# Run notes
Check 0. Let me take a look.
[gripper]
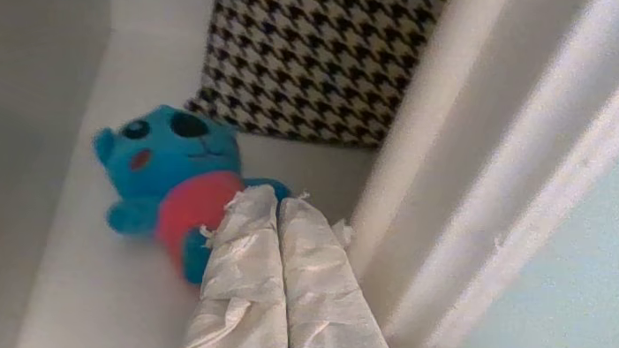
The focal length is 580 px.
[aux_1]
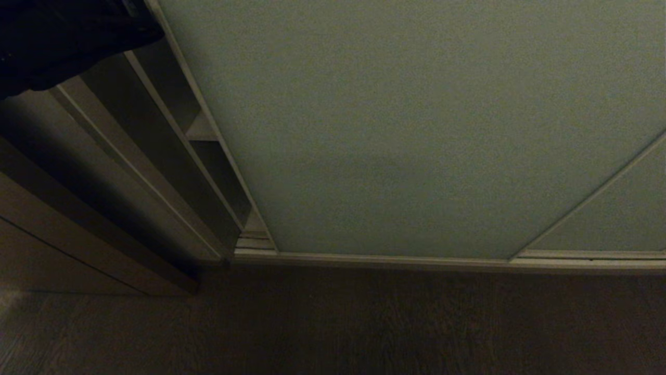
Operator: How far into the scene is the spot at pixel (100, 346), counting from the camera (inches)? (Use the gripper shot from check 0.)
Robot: 15.0 inches
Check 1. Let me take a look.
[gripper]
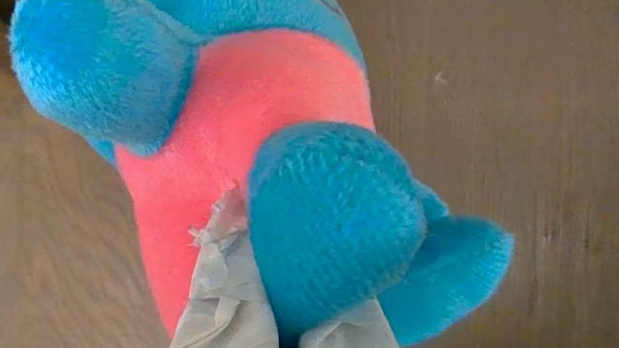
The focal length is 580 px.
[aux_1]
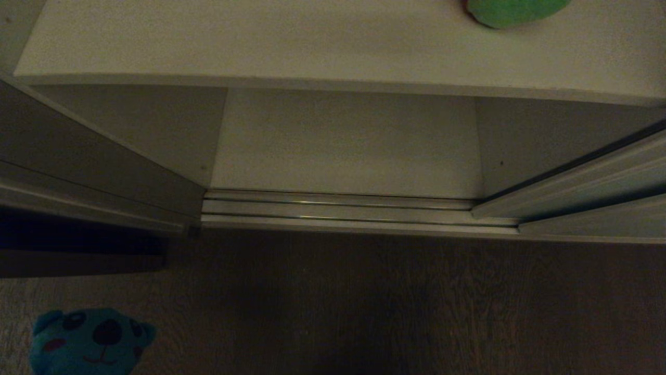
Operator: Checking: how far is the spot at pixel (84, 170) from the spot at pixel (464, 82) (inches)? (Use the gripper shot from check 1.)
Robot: 15.3 inches
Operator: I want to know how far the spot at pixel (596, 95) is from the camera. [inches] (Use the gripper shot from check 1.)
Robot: 24.4 inches
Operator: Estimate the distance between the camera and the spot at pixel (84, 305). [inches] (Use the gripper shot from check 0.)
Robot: 15.9 inches
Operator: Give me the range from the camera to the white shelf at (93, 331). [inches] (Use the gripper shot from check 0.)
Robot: 15.3 inches
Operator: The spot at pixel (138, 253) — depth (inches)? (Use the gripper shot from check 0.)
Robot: 18.0 inches
